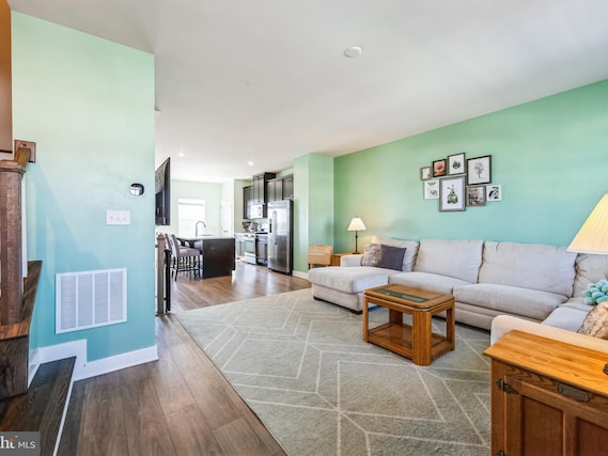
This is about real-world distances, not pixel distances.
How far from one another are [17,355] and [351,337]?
2450 millimetres

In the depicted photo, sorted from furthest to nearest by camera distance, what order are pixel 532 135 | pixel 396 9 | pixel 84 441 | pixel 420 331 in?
pixel 532 135
pixel 420 331
pixel 396 9
pixel 84 441

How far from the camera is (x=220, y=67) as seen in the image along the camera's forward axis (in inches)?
99.5

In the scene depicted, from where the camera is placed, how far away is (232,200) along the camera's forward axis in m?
8.87

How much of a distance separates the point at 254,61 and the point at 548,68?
2768 mm

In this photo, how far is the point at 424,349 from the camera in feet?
7.16

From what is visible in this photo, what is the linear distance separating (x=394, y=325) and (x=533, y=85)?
297 cm

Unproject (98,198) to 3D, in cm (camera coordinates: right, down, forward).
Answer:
(-164, -24, 217)

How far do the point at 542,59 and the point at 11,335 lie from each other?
14.2 feet

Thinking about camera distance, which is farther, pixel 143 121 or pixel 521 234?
pixel 521 234

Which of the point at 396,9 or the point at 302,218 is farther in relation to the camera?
the point at 302,218

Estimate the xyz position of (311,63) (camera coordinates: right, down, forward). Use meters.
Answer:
(0.07, -1.51, 2.45)

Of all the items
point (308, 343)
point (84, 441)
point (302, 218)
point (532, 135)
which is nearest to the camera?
point (84, 441)

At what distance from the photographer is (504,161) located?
3.42 metres

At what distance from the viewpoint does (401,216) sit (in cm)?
464

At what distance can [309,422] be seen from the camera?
160 centimetres

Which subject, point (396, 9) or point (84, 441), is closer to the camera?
point (84, 441)

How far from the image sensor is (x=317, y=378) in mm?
2050

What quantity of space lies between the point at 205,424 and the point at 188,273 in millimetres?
5143

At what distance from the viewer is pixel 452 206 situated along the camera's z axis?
3.93 meters

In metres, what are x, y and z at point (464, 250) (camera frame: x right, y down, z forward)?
(2.15, 0.30, 3.55)

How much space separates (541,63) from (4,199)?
4118mm

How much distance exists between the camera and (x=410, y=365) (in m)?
2.20
